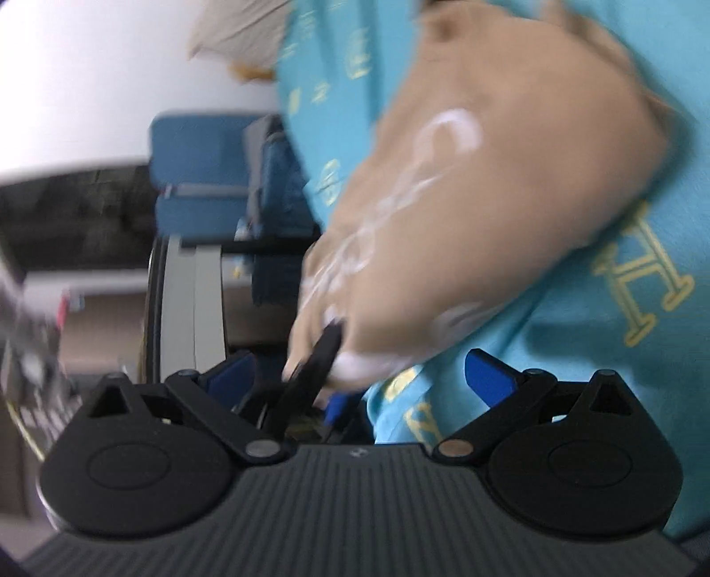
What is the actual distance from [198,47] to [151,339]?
937mm

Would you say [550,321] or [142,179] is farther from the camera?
[142,179]

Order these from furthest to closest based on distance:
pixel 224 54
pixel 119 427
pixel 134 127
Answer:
pixel 134 127, pixel 224 54, pixel 119 427

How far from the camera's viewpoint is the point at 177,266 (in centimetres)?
78.0

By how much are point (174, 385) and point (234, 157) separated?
4.791 feet

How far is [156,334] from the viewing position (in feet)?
2.124

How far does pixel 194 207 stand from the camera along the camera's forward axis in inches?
56.74

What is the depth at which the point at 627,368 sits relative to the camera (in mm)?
106

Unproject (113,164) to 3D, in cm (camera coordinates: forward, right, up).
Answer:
(115.8, -116.1, 52.9)

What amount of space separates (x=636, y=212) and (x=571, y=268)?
4.4cm

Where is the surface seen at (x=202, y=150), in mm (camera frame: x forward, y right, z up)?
(1248, -693, 553)

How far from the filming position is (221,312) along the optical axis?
30.13 inches

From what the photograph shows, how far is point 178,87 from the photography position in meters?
1.015

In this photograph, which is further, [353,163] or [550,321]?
[353,163]

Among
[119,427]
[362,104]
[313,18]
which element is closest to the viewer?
[119,427]

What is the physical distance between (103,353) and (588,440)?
85.46 inches

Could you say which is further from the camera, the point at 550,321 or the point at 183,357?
the point at 183,357

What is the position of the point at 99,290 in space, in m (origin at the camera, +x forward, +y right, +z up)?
(1.711, -1.767, -0.095)

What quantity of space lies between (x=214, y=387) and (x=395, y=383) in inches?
8.56

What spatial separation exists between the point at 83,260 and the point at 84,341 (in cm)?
55.1

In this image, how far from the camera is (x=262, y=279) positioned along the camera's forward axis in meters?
1.385

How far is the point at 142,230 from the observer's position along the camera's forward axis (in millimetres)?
1608

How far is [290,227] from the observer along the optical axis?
122.9 cm
